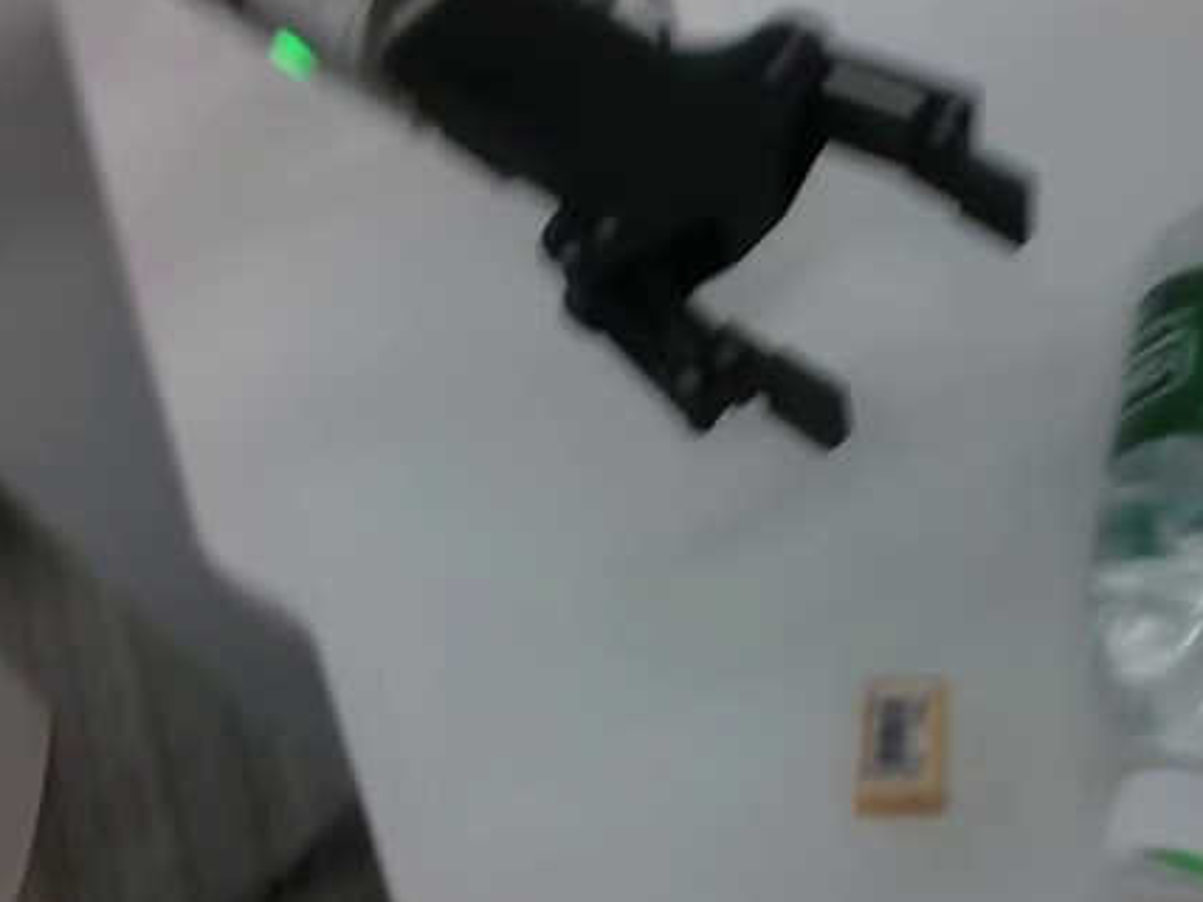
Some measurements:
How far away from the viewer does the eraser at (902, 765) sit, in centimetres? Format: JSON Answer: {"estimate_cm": 41.4}
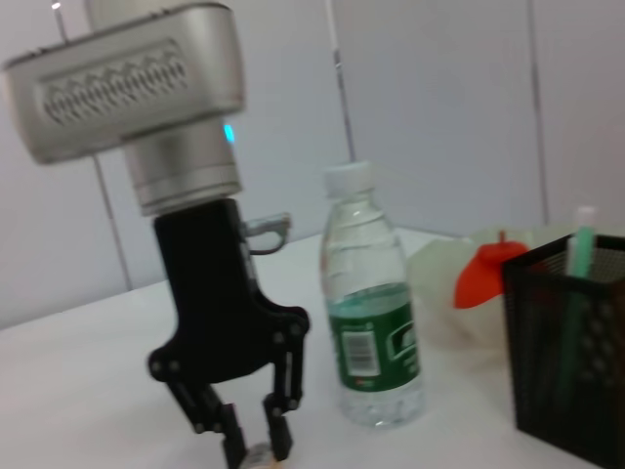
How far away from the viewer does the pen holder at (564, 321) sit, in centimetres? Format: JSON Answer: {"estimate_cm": 32.2}
